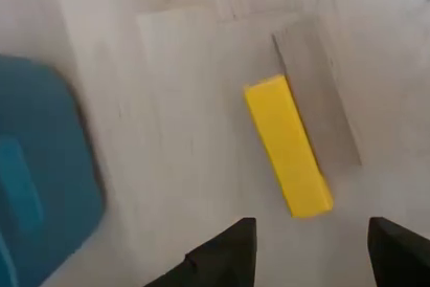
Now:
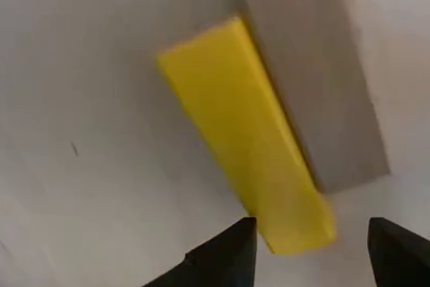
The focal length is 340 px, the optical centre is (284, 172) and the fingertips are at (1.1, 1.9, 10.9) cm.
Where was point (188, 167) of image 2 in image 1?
[248, 158]
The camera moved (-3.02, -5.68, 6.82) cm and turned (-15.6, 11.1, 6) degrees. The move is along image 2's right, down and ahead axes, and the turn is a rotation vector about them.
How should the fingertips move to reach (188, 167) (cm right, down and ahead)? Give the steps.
Match in image 1: (248, 158)
Lens distortion: small
With the camera's turn undone = (248, 158) rotated by (15.6, -11.1, -6) degrees = (169, 67)
Disparity in y = 67 − 167 = -100 px
Pixels from centre = 67 − 172 = -105 px
Depth = (focal length × move down − pixels from centre × move ahead) / disparity = (340 × (-5.68) − (-105) × 6.82) / (-100) = (-1931.2 − (-716.1)) / (-100) = -1215.1 / (-100) = 12.2 cm
Right of the camera = (x − centre x) × depth / focal length = (188 − 284) × 12.2 / 340 = -3.4 cm
Down from the camera = (y − centre y) × depth / focal length = (167 − 172) × 12.2 / 340 = -0.2 cm
Offset = (right, down, depth) − fingertips = (-3.4, -0.2, 12.2) − (1.1, 1.9, 10.9) = (-4.5, -2.1, 1.3) cm
Between the fingers? no
